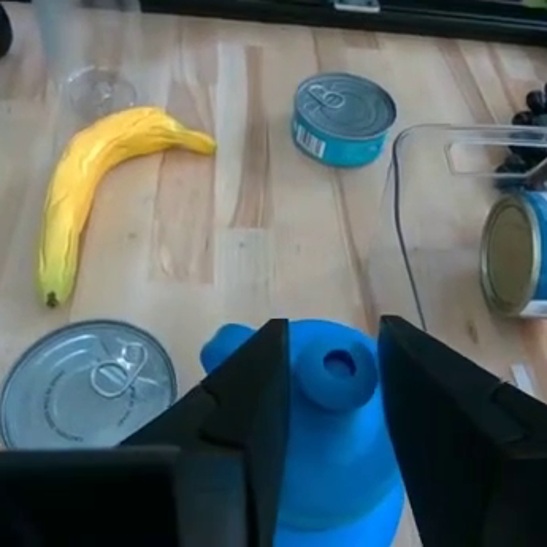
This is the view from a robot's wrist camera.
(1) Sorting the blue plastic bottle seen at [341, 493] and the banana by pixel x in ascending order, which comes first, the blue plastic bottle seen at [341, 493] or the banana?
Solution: the banana
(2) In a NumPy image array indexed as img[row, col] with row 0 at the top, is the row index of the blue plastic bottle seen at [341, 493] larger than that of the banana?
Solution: yes
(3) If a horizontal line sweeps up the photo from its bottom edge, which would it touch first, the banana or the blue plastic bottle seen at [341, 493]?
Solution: the blue plastic bottle
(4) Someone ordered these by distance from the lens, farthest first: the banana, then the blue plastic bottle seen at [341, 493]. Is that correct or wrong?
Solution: correct
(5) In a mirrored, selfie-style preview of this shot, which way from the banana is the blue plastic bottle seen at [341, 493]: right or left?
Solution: left
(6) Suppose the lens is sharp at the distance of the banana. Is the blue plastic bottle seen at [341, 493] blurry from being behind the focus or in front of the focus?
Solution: in front of the focus
